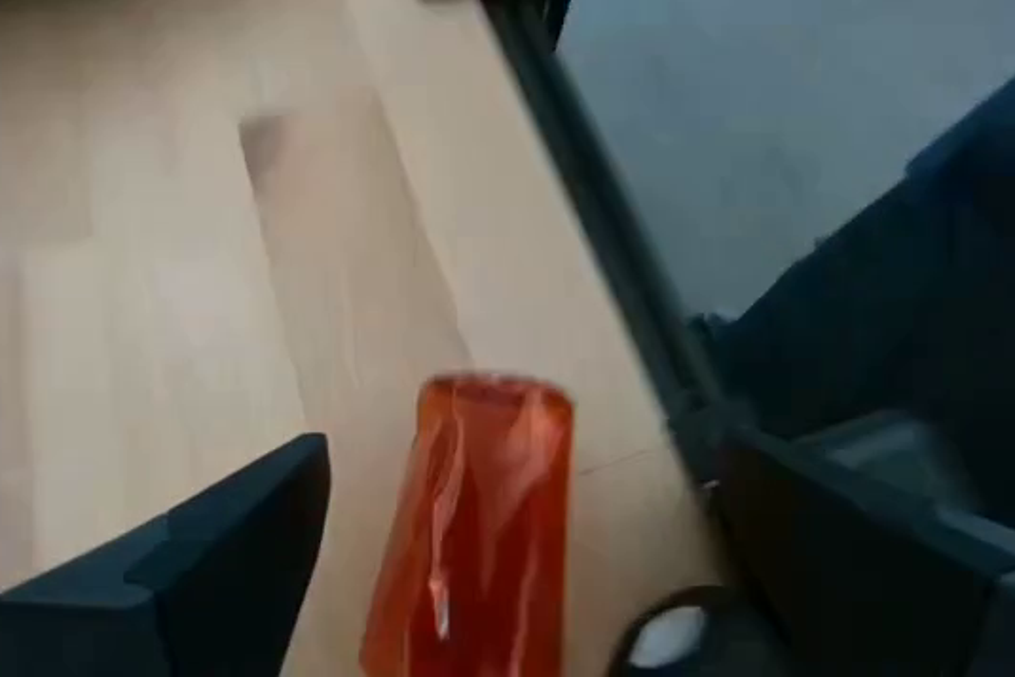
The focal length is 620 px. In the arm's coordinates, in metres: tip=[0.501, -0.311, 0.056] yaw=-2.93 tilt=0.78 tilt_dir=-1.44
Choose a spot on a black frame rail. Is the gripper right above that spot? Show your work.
Black frame rail: at (611, 279)
Where the gripper would land: (489, 494)
Gap right in the image ~ 0.035 m
Gap up in the image ~ 0.058 m
Image right, in the arm's axes = (cos(yaw), sin(yaw)) = (cos(-2.93), sin(-2.93)) = (-0.978, -0.210)
Image up, in the arm's axes = (-sin(yaw), cos(yaw)) = (0.210, -0.978)
Move = gap right * image right + gap up * image up = 0.035 * (-0.978, -0.210) + 0.058 * (0.210, -0.978) = (-0.022, -0.064) m
Goal = tip + move = (0.501, -0.311) + (-0.022, -0.064) = (0.479, -0.375) m
Distance to move = sqrt((-0.022)**2 + (-0.064)**2) = 0.068 m
Lined up (within 0.02 m)? 0.068 >= 0.02, so no
